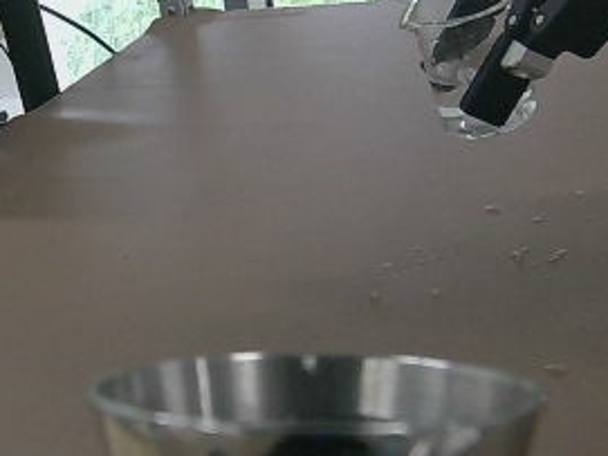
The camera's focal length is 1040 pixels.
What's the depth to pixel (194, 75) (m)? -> approx. 1.039 m
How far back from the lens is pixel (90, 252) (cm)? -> approx. 68.0 cm
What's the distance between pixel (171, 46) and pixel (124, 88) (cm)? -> approx. 14.5 cm
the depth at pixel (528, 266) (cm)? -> approx. 59.4 cm
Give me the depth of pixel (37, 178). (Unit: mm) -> approx. 824 mm
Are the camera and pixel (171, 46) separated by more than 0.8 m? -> yes
